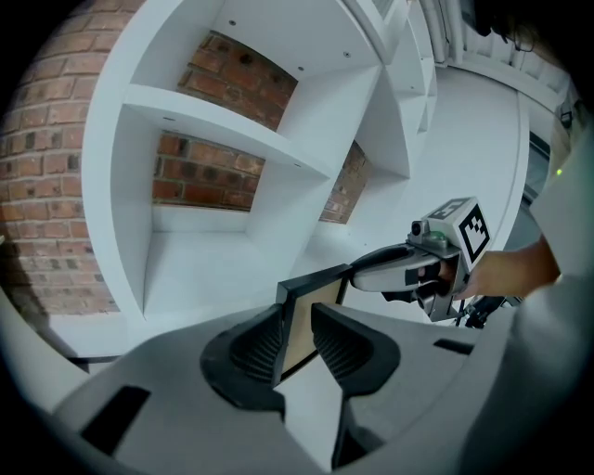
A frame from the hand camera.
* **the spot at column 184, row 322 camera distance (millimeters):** 146
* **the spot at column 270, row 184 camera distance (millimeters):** 335
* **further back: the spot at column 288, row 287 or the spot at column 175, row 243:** spot at column 175, row 243
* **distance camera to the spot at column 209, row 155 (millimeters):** 321
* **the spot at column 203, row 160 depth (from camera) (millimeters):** 319
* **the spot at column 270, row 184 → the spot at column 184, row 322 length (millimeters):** 329
